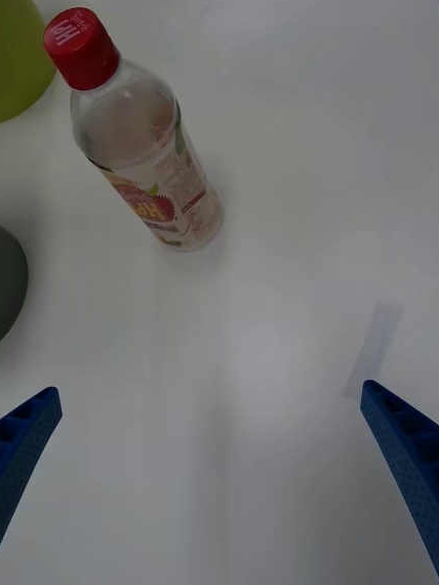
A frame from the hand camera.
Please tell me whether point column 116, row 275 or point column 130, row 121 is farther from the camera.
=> point column 116, row 275
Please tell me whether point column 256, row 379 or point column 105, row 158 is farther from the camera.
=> point column 256, row 379
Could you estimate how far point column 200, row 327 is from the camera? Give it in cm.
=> 35.6
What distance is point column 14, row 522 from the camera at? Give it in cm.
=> 34.3
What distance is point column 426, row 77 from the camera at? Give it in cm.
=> 37.7
